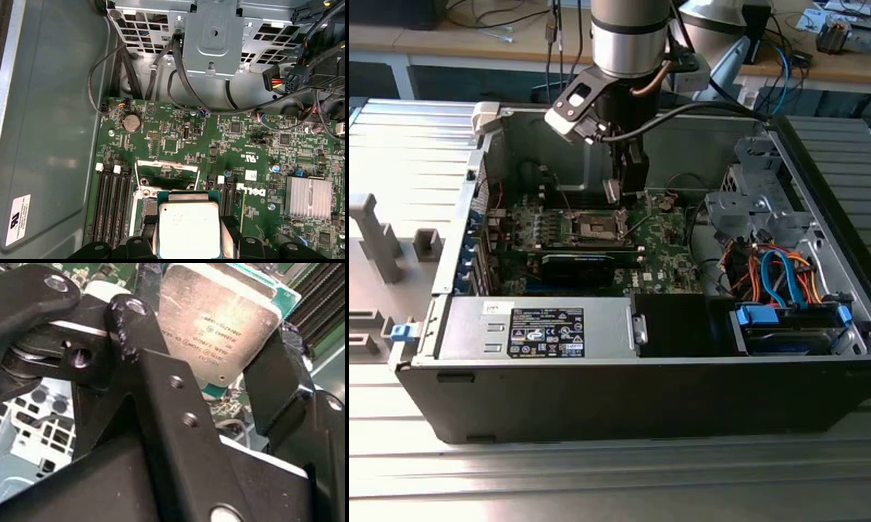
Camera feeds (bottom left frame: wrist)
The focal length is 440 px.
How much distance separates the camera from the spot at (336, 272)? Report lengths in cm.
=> Close to 23.5 cm.
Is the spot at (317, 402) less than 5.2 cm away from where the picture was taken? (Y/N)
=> N.
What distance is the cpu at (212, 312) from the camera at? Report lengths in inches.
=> It's about 5.5 in away.
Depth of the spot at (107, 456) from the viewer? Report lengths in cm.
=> Looks like 7.7 cm.
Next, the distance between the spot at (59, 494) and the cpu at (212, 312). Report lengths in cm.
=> Just about 9.0 cm.
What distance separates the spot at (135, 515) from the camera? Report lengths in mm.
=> 70 mm or so.
